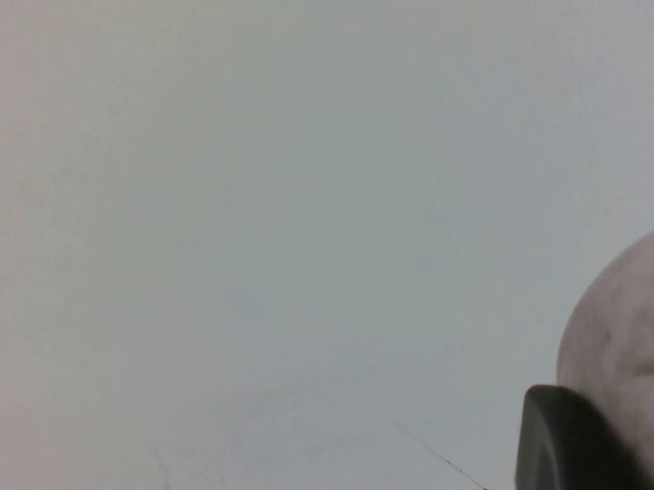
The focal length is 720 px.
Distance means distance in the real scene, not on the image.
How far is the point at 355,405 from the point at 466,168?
0.118m

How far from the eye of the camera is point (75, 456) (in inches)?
12.67

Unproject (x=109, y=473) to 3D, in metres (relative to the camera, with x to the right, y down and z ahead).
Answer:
(-0.097, 0.102, 0.323)

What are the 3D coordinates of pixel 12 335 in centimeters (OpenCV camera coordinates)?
(-13.7, 4.0, 31.8)

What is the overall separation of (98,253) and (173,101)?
7.4cm

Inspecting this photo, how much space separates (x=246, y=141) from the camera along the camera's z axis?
1.048ft

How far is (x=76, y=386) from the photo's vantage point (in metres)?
0.320

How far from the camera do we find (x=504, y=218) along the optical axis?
328mm

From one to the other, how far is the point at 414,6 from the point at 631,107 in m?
0.108

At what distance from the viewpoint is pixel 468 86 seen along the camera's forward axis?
32.9 centimetres

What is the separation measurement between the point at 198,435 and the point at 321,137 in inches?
5.68

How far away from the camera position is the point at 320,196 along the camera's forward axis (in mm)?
323

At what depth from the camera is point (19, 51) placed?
0.309 meters

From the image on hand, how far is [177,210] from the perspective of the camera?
31.8 cm

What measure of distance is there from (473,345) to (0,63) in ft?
0.781

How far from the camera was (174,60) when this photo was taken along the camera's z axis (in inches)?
12.42

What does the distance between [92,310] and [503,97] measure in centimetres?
20.6

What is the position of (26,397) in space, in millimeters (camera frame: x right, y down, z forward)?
(-132, 67, 320)
